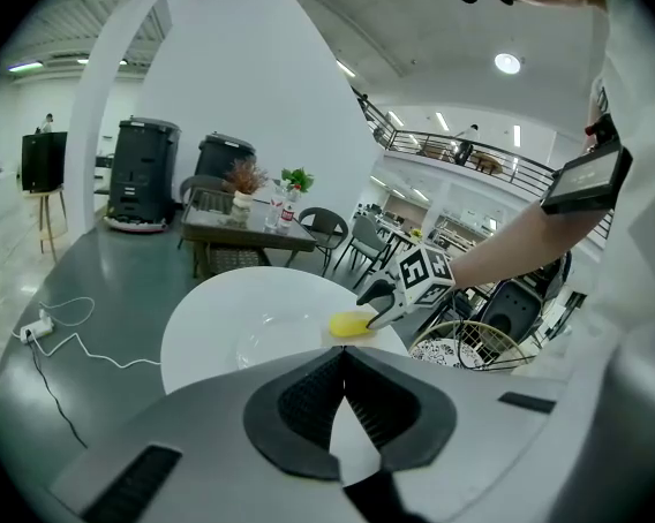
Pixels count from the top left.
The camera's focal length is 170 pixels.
[request] Can you tell if the spot at 464,233 is closer to the camera than the spot at 386,146? Reply YES or NO.
[reply] YES
[request] Any idea how far the spot at 464,233 is from the spot at 332,105 in feet? Digits only.
[reply] 13.1
[request] Which is nearer in depth, the spot at 204,159 or the spot at 411,142?
[reply] spot at 204,159
